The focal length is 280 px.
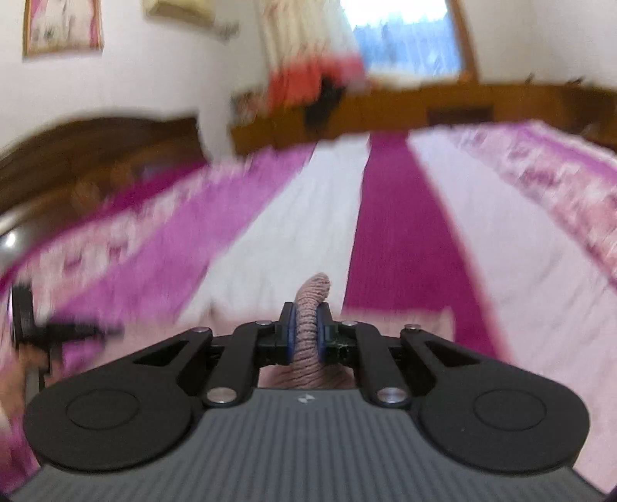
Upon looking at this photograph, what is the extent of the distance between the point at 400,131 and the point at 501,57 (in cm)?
139.7

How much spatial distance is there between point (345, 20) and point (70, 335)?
9.629 feet

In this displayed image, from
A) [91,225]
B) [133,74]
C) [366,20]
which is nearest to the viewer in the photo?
[91,225]

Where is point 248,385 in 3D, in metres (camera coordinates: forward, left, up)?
(0.062, 0.014, -0.034)

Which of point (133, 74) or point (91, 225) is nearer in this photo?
point (91, 225)

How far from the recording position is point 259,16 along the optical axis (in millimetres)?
2121

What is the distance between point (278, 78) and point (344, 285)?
8.074 ft

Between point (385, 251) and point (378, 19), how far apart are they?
2.825 meters

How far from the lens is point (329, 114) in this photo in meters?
2.180

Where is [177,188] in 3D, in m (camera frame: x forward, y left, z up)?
(1.260, 0.622, 0.259)

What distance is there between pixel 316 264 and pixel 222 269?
18.6cm

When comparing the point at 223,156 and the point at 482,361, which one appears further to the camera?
the point at 223,156

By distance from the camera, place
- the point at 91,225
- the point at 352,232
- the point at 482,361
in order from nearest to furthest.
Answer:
the point at 482,361 → the point at 352,232 → the point at 91,225

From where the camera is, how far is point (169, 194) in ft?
3.892

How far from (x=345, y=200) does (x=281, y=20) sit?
2.378m

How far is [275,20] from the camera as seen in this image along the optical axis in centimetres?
207.6

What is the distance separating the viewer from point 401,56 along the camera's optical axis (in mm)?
2303

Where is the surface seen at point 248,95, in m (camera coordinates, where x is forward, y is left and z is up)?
(2.487, 0.575, 1.418)

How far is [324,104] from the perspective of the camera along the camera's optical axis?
2.131 meters

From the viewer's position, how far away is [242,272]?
1.667 ft

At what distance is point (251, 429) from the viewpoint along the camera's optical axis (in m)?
0.046

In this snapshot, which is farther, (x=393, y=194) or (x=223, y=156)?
(x=223, y=156)

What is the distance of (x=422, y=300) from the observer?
0.332m
